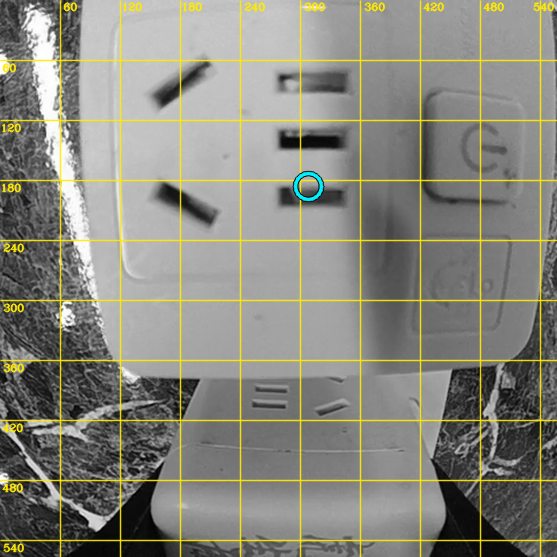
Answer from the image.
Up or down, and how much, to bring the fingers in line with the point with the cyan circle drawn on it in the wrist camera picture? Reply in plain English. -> To bring the jaws onto the point with the cyan circle drawn on it vertically in the wrist view, the gripper should travel 8 cm up.
